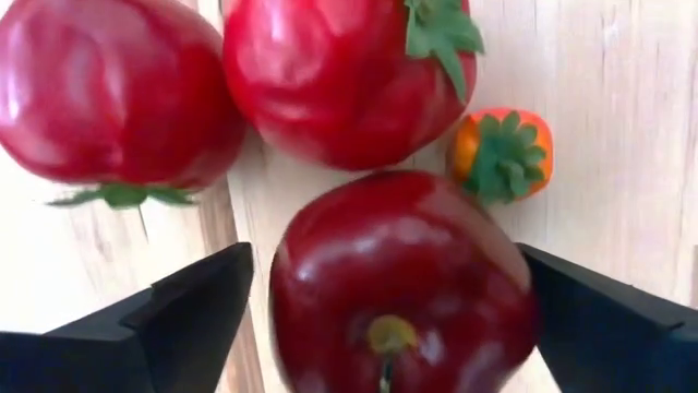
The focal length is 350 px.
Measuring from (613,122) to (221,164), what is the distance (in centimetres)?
14.1

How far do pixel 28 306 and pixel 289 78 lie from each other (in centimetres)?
20.1

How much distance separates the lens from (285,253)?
8.4cm

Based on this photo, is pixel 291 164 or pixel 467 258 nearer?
pixel 467 258

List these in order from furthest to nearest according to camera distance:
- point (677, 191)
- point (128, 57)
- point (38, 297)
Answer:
1. point (38, 297)
2. point (677, 191)
3. point (128, 57)

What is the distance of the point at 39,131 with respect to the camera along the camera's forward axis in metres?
0.088

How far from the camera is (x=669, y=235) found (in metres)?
0.135

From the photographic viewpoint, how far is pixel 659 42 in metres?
0.121

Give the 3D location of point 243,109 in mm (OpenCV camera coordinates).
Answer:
(-27, -23, 88)

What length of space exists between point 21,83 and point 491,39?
141mm

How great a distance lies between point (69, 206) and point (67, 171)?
3.60 inches

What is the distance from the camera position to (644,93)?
125 mm

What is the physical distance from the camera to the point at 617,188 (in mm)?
133

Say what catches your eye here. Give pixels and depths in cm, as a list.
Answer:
- green calyx (504, 153): 11.1 cm
- dark red apple (399, 284): 7.4 cm

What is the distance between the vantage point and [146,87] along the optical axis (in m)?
0.090

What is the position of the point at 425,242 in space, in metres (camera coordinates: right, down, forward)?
(0.016, 0.009, 0.075)

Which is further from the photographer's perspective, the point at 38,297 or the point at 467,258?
the point at 38,297

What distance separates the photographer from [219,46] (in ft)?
0.354
